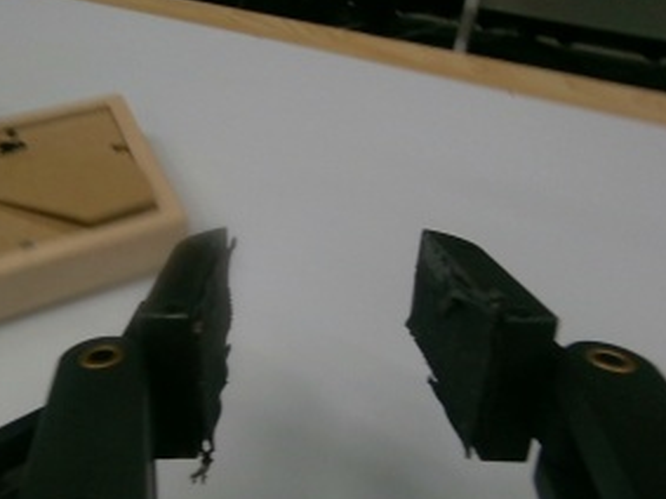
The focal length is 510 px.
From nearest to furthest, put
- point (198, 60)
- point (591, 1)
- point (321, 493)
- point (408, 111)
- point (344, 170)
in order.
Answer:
point (321, 493) → point (344, 170) → point (408, 111) → point (198, 60) → point (591, 1)

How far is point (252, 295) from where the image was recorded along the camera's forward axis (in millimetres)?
219

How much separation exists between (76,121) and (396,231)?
0.178 m

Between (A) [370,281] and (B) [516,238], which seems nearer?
(A) [370,281]

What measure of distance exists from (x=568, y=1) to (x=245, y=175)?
1559mm

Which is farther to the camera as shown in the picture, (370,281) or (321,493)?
(370,281)

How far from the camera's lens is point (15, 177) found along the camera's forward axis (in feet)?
0.722

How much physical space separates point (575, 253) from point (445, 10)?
202.2 centimetres

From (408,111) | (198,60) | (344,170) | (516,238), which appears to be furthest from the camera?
(198,60)

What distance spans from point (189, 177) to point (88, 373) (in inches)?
8.82

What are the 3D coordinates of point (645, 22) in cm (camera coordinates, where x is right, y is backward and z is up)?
(83.5, -147.7, 61.2)

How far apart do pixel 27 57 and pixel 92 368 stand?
15.86 inches

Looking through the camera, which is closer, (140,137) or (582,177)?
(140,137)

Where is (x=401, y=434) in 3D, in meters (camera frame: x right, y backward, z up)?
(0.023, -0.181, -0.064)

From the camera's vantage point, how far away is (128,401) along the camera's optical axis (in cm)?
5.9

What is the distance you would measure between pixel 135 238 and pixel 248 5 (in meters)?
1.486

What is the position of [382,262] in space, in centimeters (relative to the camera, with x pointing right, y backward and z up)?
(2.2, -24.0, -0.6)

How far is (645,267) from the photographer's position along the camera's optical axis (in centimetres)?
25.3

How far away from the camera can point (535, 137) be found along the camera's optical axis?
331mm

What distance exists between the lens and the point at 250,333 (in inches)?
8.07

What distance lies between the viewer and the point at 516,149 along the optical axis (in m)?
0.319

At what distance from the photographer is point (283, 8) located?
1854mm

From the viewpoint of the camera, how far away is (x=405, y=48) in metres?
0.464
